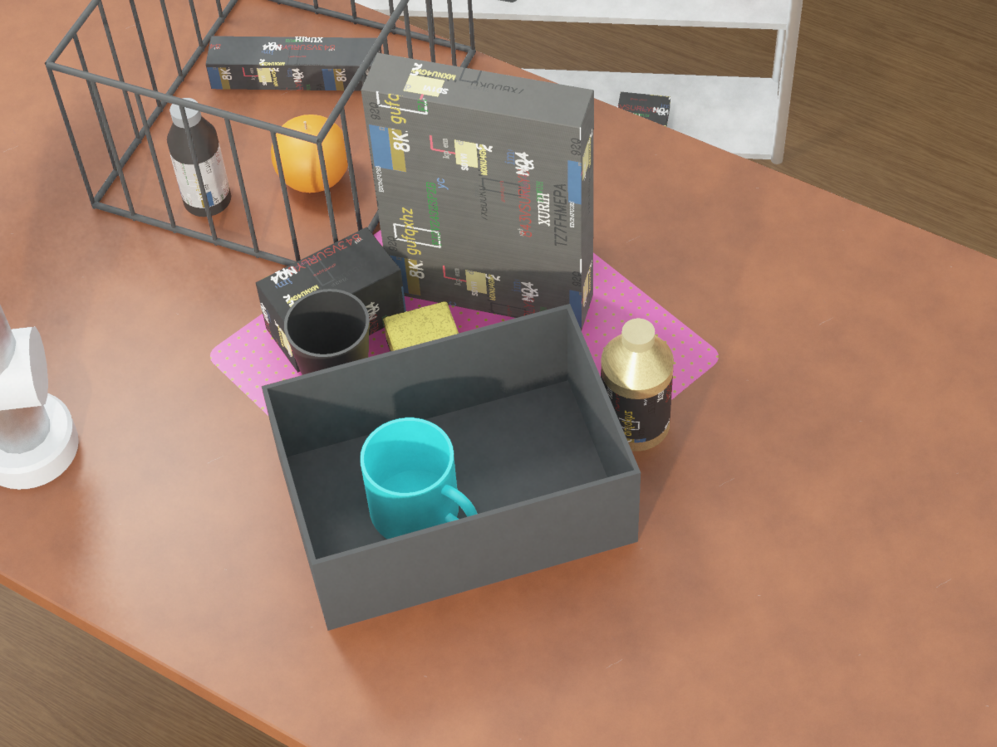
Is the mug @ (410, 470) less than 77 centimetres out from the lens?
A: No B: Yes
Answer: A
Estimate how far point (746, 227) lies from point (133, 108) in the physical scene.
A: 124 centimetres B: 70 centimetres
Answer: B
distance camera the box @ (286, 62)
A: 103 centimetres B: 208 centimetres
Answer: B
